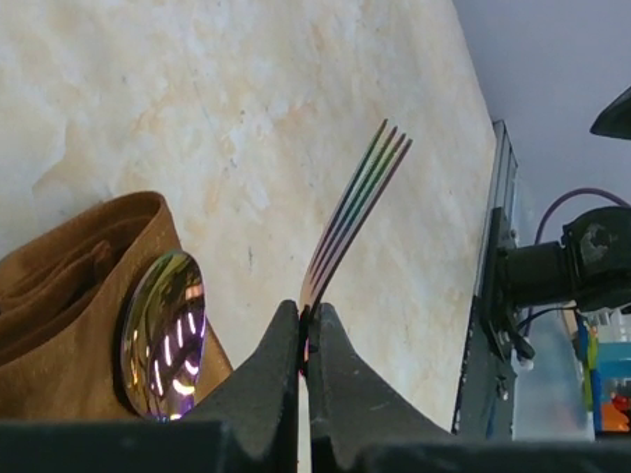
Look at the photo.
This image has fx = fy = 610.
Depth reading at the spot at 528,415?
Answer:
Its depth is about 0.630 metres.
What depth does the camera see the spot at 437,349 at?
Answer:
Around 0.438 metres.
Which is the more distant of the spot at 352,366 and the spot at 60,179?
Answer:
I'd go with the spot at 60,179.
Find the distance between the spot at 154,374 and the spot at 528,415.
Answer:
My estimate is 0.557 metres.
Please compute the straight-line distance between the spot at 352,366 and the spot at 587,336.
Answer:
About 1.020 metres apart.
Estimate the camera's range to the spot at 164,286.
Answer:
Close to 0.162 metres.
